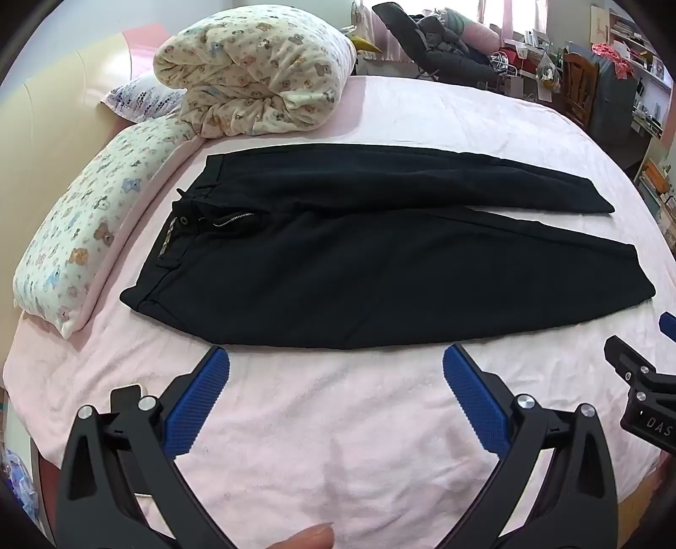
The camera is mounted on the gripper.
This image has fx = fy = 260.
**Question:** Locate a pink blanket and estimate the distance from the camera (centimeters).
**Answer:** (x=338, y=444), 19.5 cm

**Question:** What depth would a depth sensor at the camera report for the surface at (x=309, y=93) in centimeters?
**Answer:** 45.0 cm.

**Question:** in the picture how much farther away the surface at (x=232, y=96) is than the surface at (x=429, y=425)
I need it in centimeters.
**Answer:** 30.1 cm.

